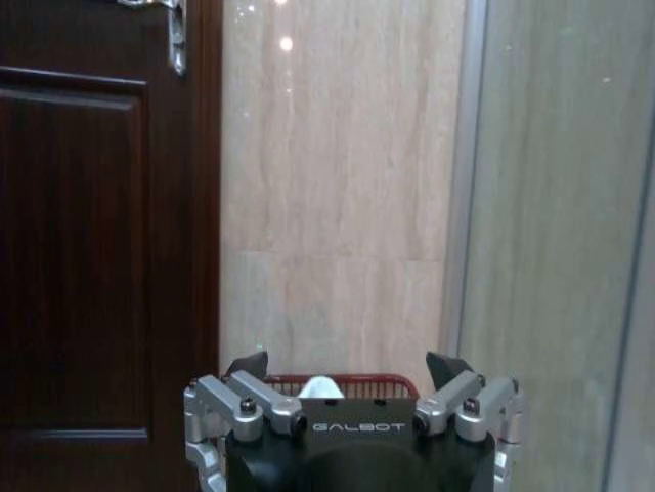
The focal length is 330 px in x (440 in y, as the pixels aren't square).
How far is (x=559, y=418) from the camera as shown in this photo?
466 millimetres

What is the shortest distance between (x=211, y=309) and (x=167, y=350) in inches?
8.65

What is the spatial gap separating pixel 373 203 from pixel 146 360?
2.071ft

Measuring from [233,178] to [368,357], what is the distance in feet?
1.39

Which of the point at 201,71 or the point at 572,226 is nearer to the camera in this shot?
the point at 572,226

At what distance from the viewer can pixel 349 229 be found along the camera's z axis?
735 millimetres

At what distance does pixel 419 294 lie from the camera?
2.510 feet

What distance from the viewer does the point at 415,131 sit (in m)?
0.73

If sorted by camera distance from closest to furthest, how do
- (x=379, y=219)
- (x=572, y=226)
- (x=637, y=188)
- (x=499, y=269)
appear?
1. (x=637, y=188)
2. (x=572, y=226)
3. (x=499, y=269)
4. (x=379, y=219)

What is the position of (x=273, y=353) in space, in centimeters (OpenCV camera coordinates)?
(-13.3, 17.1, 75.2)

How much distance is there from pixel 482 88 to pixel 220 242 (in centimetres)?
59.8

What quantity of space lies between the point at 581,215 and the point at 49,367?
3.687 feet

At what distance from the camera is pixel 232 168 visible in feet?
2.29

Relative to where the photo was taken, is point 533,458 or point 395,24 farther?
point 395,24

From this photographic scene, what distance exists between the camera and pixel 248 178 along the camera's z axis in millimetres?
705

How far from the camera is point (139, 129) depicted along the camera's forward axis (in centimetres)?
76.7

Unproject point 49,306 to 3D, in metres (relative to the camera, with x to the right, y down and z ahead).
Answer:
(-0.682, 0.100, 0.795)

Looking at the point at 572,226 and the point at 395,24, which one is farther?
the point at 395,24

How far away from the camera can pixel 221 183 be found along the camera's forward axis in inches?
27.56

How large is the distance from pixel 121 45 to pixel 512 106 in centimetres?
82.7

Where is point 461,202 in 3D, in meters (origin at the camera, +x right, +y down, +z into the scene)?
(0.277, -0.079, 0.719)

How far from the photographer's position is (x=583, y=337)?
0.43 m

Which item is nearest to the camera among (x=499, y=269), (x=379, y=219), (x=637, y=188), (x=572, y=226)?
(x=637, y=188)
